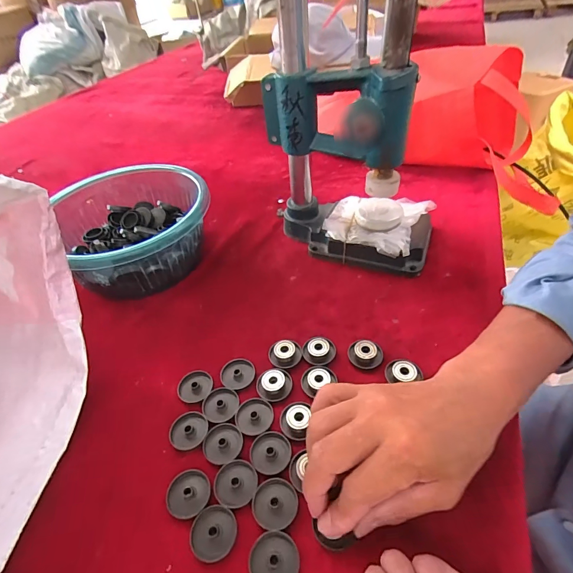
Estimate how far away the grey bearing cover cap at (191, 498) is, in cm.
26.8
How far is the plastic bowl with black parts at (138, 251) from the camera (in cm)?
46.0
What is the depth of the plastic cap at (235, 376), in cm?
34.0
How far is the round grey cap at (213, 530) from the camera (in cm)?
24.9
